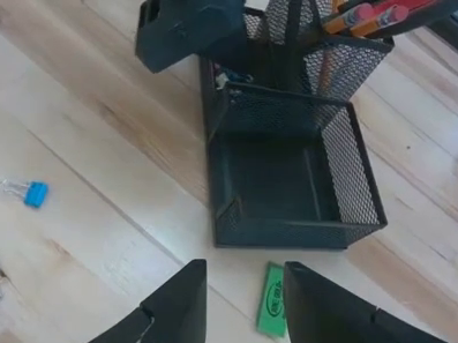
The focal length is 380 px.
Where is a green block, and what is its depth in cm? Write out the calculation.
Position in the image: (272, 321)
Edges: (271, 263), (271, 335)
Size in pixels = 335 - 263 = 72 px
True size ≈ 4.8 cm
Depth = focal length · true size / size in pixels = 380 · 4.8 / 72 = 25.3 cm
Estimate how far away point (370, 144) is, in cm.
34.8
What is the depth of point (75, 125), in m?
0.269
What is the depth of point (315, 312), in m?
0.081
